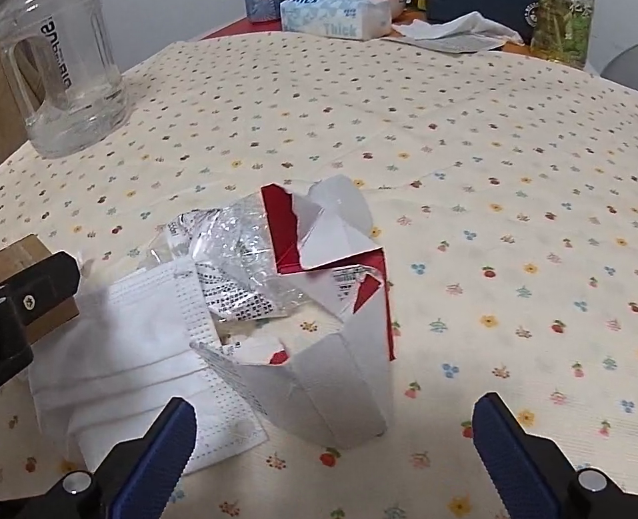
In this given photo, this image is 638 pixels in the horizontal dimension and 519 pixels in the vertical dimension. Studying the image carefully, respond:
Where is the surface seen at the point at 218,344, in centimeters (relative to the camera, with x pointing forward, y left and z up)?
(16.9, 4.3, -3.6)

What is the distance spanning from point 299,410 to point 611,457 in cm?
13.3

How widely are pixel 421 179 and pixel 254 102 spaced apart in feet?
0.640

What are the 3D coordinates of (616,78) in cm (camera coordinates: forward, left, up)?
(43.9, -42.9, 27.5)

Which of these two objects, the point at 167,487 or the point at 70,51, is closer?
the point at 167,487

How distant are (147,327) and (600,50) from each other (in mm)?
1065

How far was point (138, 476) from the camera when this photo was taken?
7.2cm

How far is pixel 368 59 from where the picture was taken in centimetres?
44.0

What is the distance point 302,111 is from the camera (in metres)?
0.344

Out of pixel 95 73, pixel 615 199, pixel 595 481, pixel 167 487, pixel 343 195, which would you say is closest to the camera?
pixel 595 481

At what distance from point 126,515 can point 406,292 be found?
15.9cm

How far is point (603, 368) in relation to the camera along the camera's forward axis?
6.06 inches

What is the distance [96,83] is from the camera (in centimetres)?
33.6

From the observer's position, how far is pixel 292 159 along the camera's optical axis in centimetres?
28.6

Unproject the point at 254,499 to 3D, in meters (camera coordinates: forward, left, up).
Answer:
(0.132, 0.025, -0.088)

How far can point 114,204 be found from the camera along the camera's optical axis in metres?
0.271

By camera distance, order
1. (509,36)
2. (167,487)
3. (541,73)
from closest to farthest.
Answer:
(167,487) → (541,73) → (509,36)

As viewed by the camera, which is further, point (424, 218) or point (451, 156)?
point (451, 156)

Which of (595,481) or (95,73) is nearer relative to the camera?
(595,481)

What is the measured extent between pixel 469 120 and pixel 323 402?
28.4 centimetres

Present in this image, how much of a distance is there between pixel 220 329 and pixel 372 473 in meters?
0.096

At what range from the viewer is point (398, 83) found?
38.5cm

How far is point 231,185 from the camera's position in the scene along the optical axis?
0.271m
